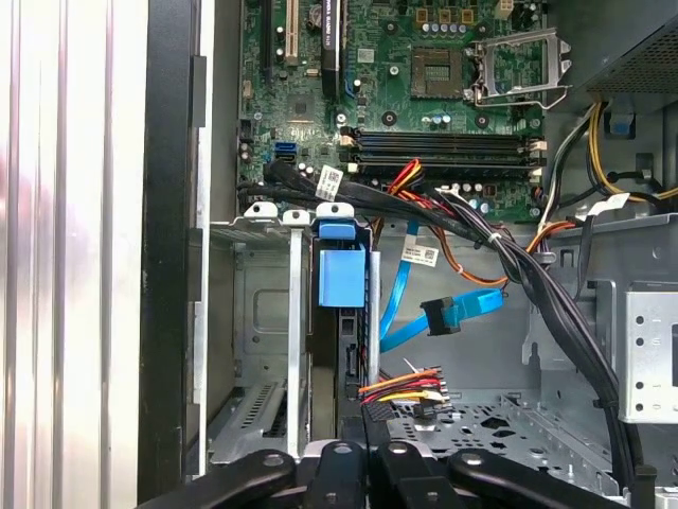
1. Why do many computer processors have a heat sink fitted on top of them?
A heat sink draws heat away from the processor so that it doesn't overheat.
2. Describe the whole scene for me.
The view looks into an opened desktop computer, with a green circuit board at the top and a grey case below it. Bundles of black, red, yellow and orange wires and some flat blue cables run through the middle. The dark gripper is at the bottom edge, and a shiny ridged surface runs down the left side.
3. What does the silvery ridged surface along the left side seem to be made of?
It seems to be made of metal.
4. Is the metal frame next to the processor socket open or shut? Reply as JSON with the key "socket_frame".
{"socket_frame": "open"}
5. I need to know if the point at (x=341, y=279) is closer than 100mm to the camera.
no
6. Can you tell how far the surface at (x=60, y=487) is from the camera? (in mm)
approximately 350mm
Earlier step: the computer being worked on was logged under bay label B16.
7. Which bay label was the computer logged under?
It was logged under bay label B16.
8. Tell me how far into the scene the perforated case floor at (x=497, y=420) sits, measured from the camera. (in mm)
approximately 308mm
